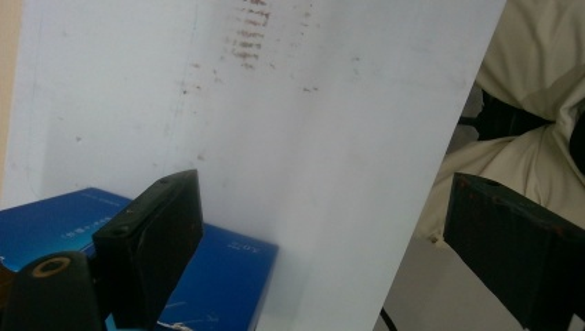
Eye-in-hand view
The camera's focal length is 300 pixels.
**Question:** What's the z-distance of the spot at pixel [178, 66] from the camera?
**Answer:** 34.2 centimeters.

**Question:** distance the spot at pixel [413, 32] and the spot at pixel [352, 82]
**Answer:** 8.3 centimeters.

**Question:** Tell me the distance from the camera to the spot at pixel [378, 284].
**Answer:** 36.3 centimeters.

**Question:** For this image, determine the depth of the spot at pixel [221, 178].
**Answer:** 35.6 centimeters.

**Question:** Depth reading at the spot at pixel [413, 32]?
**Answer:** 32.4 centimeters.

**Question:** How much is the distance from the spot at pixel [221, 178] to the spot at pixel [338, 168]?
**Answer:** 13.9 centimeters.

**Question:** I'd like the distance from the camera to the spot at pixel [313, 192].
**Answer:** 35.2 centimeters.

